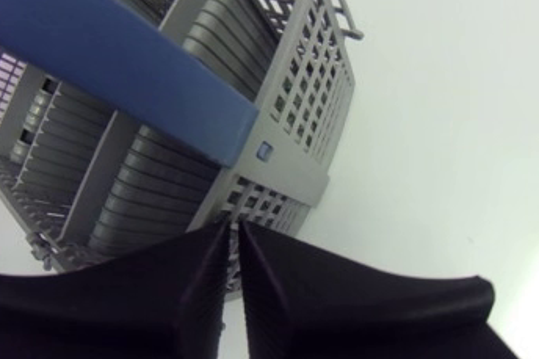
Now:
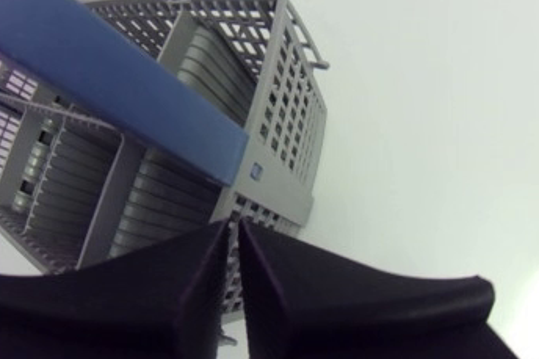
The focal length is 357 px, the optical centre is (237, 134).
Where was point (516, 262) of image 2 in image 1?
[530, 244]
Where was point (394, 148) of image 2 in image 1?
[404, 118]
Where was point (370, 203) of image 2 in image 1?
[379, 176]
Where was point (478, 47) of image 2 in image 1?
[492, 15]
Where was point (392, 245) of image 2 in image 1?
[401, 222]
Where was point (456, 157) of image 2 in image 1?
[470, 129]
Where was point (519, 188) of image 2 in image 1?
[535, 165]
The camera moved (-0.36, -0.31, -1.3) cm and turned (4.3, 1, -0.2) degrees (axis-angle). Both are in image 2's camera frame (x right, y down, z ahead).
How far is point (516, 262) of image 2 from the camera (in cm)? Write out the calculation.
Match in image 1: (530, 244)
Lens distortion: too large to triangulate
Estimated depth ≈ 15.2 cm
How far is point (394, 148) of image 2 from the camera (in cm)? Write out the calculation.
Match in image 1: (404, 118)
Lens distortion: too large to triangulate
Estimated depth ≈ 21.0 cm
